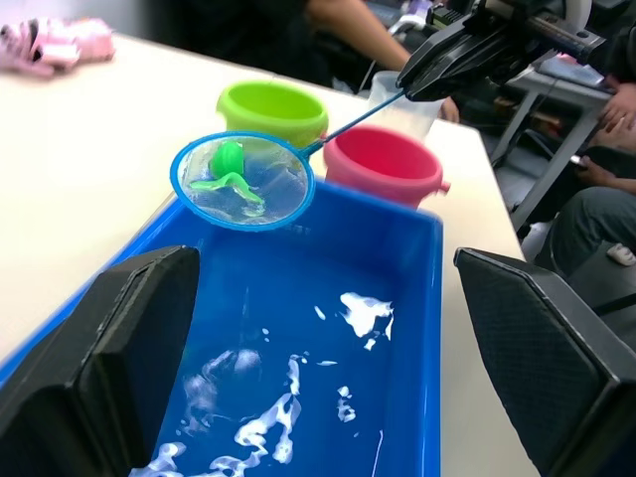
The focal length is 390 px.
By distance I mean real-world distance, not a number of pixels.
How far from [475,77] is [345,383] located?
0.672 ft

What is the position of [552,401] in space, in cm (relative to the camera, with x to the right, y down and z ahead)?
(4.0, 2.7, 6.5)

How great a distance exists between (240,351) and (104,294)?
0.197 meters

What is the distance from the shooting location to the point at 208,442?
0.206 metres

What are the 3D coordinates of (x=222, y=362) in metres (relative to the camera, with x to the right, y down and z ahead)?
(-0.059, 0.077, 0.243)

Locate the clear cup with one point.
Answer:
(411, 117)

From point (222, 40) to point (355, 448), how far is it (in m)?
0.891

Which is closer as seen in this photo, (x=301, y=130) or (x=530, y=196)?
(x=301, y=130)

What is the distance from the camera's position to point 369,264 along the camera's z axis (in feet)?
1.052

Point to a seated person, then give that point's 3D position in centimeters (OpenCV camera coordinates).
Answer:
[597, 208], at (68.7, -7.5, 93.6)

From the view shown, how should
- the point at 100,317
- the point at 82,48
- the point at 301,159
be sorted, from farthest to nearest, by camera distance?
the point at 82,48, the point at 301,159, the point at 100,317

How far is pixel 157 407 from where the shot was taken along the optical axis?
70 millimetres

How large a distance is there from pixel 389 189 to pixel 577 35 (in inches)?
5.81

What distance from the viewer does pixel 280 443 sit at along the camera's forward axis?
0.214 meters

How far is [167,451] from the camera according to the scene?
0.199m

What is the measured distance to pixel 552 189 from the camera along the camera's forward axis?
1.088 m

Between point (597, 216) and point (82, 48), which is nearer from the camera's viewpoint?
point (82, 48)

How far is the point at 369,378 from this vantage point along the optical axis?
0.823 ft

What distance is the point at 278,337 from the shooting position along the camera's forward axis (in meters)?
0.266
